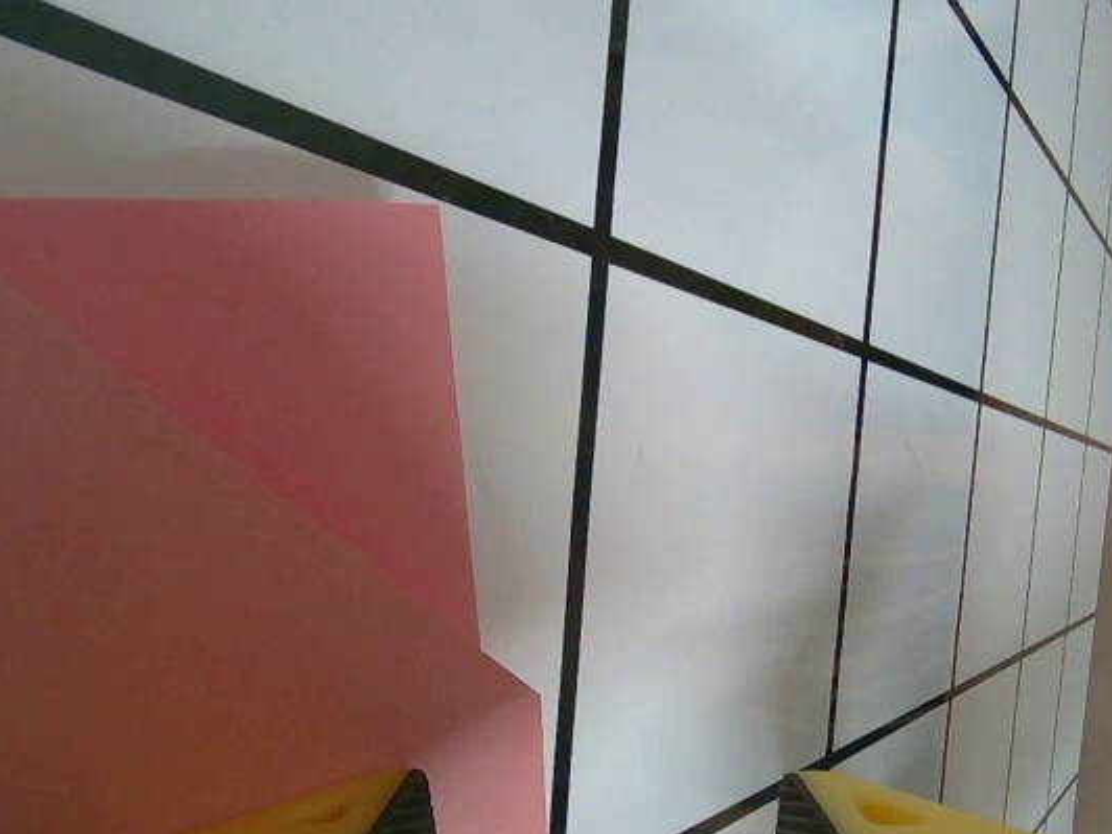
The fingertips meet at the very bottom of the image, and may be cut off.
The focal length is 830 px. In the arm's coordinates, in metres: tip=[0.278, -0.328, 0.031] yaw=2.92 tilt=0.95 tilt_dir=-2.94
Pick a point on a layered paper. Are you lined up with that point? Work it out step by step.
Layered paper: at (180, 544)
Spot straight below the gripper: (483, 761)
Gap right in the picture ≈ -0.035 m
Gap up in the picture ≈ 0.033 m
Picture right, in the arm's axes = (cos(yaw), sin(yaw)) = (cos(2.92), sin(2.92)) = (-0.976, 0.220)
Picture up, in the arm's axes = (-sin(yaw), cos(yaw)) = (-0.220, -0.976)
Move = gap right · picture right + gap up · picture up = -0.035 · (-0.976, 0.220) + 0.033 · (-0.220, -0.976) = (0.027, -0.040) m
Target = tip + move = (0.278, -0.328) + (0.027, -0.040) = (0.305, -0.368) m
Distance to move = √(0.027² + (-0.040)²) = 0.048 m
Lined up (within 0.02 m)? 0.048 ≥ 0.02, so no
